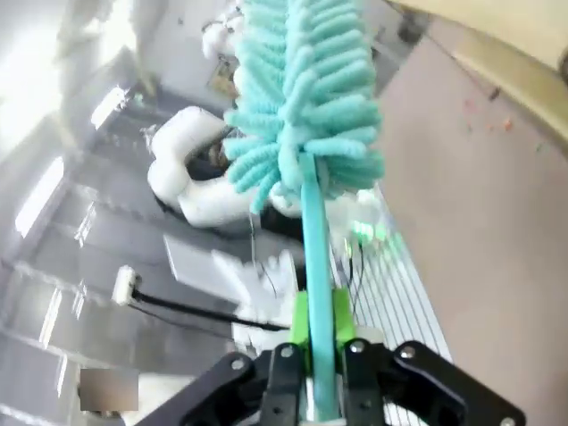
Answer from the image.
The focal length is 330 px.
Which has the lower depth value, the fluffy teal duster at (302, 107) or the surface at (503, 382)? I'd say the fluffy teal duster at (302, 107).
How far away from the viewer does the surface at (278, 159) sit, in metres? Estimated at 0.16 metres.
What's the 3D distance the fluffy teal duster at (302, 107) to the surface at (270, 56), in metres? Roughly 0.04 metres.
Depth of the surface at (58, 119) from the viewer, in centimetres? 252 centimetres from the camera.
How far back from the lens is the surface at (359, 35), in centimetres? I'd say 15 centimetres.
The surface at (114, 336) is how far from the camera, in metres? Its depth is about 2.44 metres.
